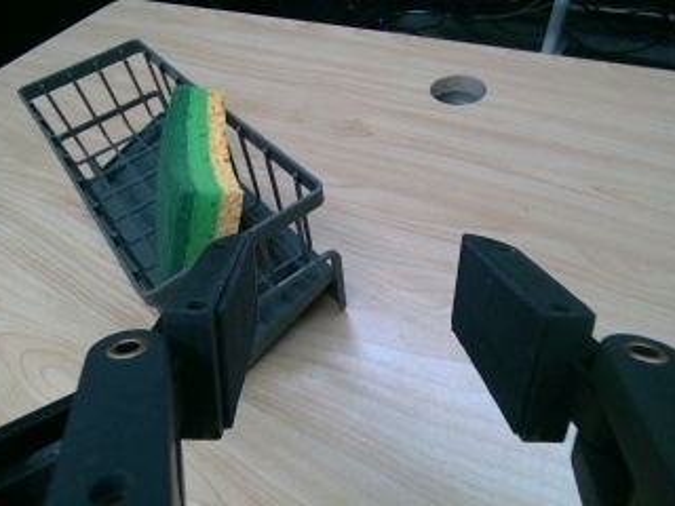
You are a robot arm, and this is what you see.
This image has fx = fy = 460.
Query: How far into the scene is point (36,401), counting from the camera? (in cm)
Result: 26.4 cm.
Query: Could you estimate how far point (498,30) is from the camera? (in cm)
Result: 182.7 cm.
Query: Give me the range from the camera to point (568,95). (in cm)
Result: 40.0 cm.
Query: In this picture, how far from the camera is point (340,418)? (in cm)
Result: 24.1 cm.
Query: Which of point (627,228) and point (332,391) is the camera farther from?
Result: Point (627,228).
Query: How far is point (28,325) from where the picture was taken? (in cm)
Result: 30.1 cm.
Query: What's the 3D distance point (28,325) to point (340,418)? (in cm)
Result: 22.2 cm.
